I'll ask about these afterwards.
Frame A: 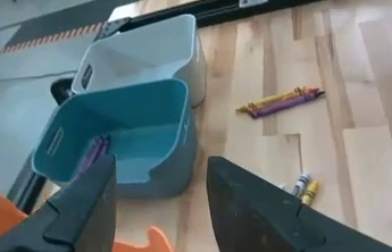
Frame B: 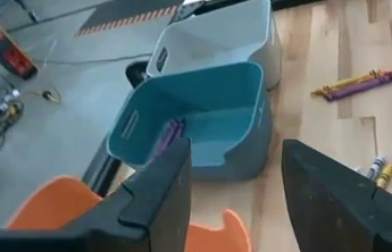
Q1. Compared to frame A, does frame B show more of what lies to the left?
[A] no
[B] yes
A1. B

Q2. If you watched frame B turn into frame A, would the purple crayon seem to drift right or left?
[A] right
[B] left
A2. B

